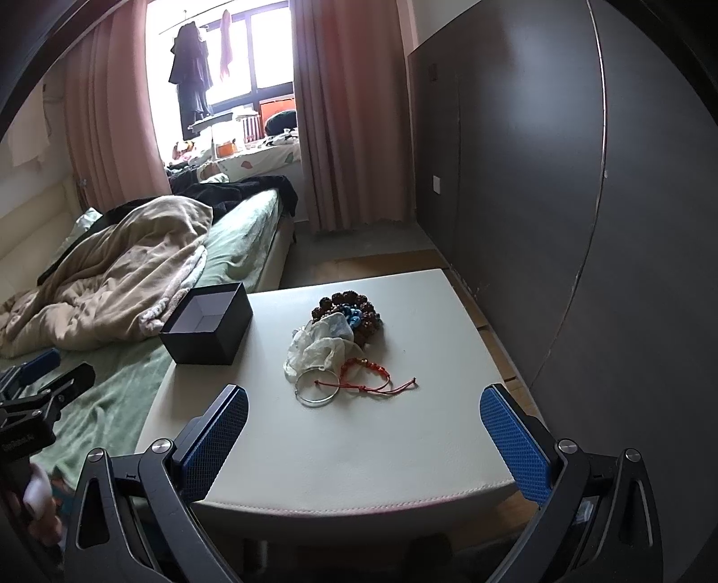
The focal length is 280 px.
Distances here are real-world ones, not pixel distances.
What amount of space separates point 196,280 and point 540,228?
86.5 centimetres

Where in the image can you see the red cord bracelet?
[368,381]

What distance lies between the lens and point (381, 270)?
1.371 metres

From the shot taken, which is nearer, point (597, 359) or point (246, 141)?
point (597, 359)

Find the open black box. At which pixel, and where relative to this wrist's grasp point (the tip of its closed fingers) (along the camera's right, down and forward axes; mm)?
(206, 322), offset (-265, -13, 285)

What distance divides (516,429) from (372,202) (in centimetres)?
178.6

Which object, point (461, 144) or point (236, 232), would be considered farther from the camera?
point (461, 144)

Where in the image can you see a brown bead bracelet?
(349,309)

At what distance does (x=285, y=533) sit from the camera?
0.727ft

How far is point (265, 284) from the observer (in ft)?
3.086

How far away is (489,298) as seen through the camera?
3.203 feet

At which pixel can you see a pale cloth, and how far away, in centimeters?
[320, 347], 31.4 centimeters

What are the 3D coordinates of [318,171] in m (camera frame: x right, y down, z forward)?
(-0.265, -0.820, 1.501)

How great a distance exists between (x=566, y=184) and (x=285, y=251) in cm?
124.5

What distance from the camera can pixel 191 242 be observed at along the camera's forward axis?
2.162ft

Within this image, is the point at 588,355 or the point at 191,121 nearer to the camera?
the point at 588,355

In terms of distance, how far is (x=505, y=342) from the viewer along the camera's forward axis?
86.7 cm

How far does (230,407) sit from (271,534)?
0.270 m

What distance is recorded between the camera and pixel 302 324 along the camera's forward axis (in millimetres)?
397

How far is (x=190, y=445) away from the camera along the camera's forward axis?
6.4 centimetres

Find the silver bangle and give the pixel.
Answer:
[316,388]

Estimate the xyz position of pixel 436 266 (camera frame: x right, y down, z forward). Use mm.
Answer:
(374, -216, 1359)
